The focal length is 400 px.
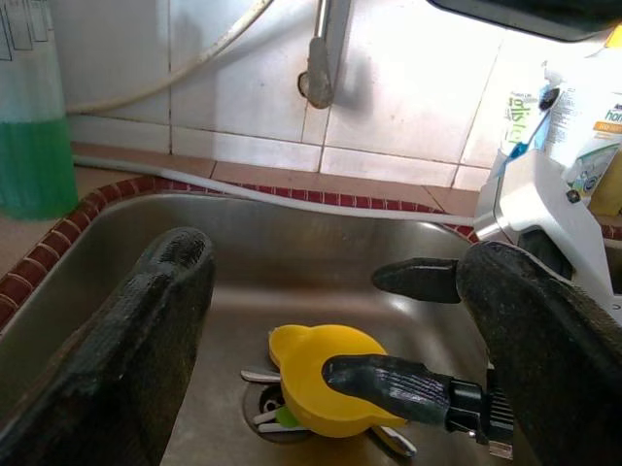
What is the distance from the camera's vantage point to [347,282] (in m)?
0.504

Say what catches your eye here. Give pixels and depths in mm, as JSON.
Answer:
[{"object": "bowl", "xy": [303, 375], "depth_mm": 357}]

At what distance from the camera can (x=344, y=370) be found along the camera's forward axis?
199 mm

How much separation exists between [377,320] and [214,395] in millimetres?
221

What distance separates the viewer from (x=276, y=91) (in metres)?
0.464

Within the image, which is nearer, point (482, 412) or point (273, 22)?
point (482, 412)

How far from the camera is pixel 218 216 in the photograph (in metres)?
0.436

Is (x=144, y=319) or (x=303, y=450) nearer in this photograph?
(x=144, y=319)

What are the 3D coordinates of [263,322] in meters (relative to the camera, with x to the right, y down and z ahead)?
(-0.060, 0.109, 0.476)

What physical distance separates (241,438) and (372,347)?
14.8 cm

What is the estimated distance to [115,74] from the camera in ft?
1.427

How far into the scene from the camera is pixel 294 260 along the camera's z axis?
478mm

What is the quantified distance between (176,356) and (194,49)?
0.438 metres

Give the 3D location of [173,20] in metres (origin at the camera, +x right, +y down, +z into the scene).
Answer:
(-0.150, -0.229, 0.416)

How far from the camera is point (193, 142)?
482mm

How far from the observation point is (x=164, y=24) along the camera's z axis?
41.7cm

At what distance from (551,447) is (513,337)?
1.9 cm

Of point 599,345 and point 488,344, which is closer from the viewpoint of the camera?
point 599,345
